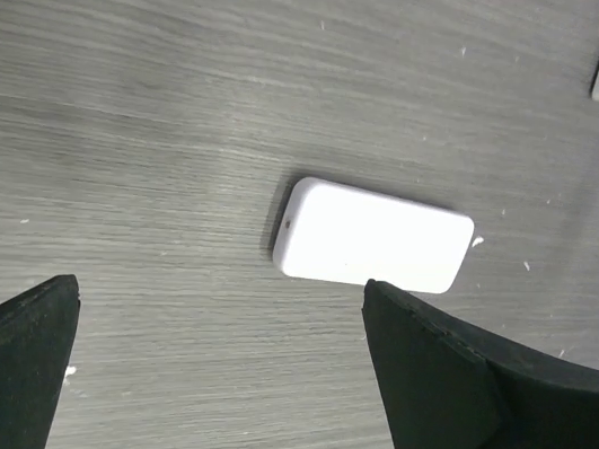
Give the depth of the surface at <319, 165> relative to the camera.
10.8 inches
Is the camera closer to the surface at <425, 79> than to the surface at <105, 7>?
no
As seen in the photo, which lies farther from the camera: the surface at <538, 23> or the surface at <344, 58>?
the surface at <538, 23>
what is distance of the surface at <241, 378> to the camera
11.6 inches
